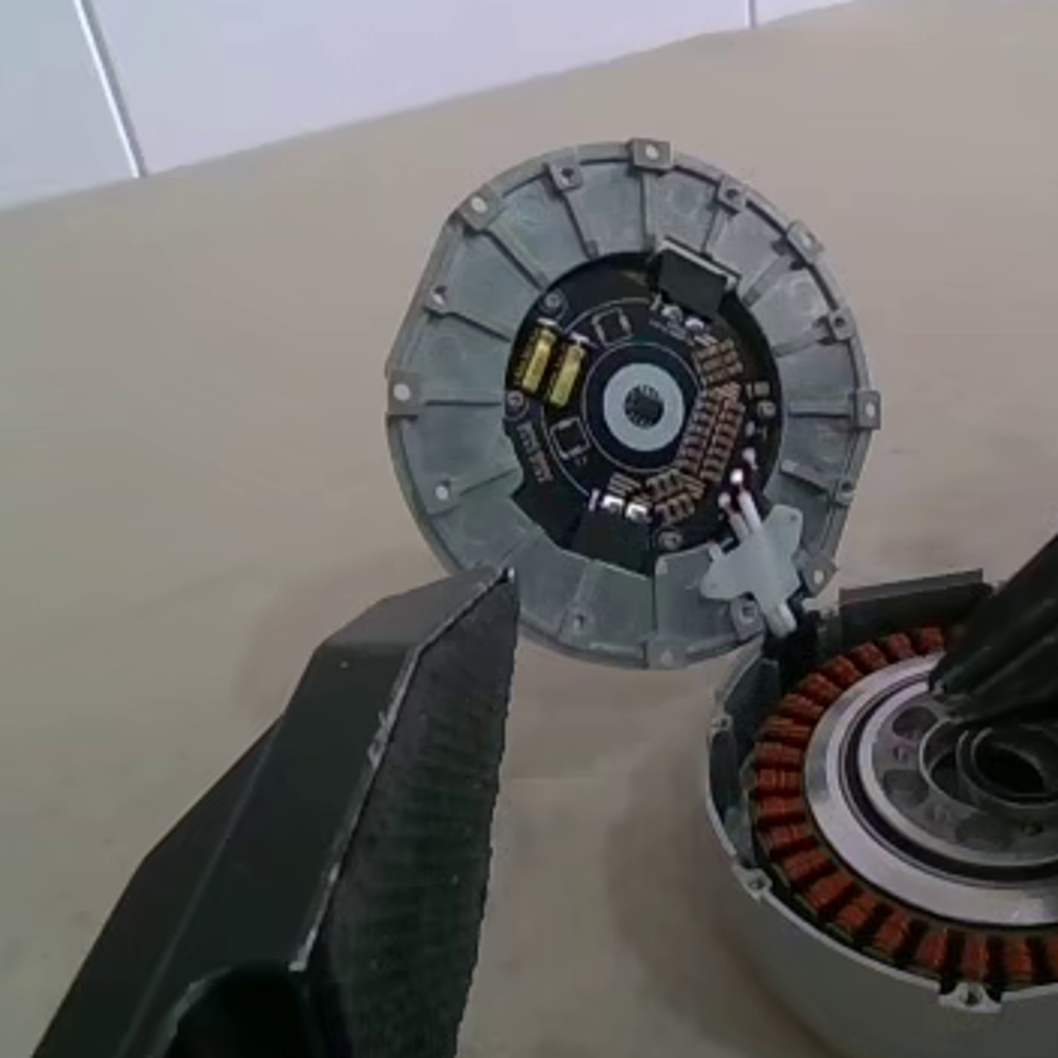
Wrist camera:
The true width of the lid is 75 millimeters.
